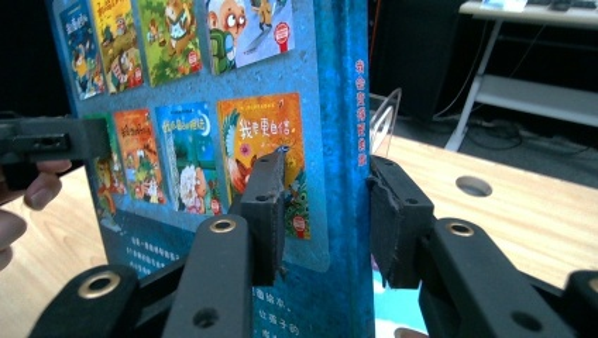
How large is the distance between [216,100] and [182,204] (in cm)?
7.2

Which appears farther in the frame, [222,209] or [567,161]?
[567,161]

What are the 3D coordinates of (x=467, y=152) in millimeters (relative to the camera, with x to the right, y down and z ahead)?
(931, -89, 1678)

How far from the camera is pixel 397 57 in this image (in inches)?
72.74

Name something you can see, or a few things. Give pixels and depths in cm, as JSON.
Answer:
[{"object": "book", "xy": [212, 85], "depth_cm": 12.5}]

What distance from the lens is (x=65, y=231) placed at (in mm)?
383

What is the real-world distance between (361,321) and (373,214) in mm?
36

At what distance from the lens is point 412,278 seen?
8.0 centimetres

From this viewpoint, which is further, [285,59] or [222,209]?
[222,209]

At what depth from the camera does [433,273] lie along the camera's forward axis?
7.1 centimetres

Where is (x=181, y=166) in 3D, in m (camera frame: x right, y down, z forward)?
(-0.062, -0.001, 0.163)

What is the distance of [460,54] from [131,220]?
6.117ft

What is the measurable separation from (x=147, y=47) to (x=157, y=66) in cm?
1.3

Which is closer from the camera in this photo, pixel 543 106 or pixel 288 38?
pixel 288 38

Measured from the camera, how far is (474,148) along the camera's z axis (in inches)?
67.49

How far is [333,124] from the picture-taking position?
88 mm

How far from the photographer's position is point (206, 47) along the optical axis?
0.395 feet

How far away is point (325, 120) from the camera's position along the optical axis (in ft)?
0.29
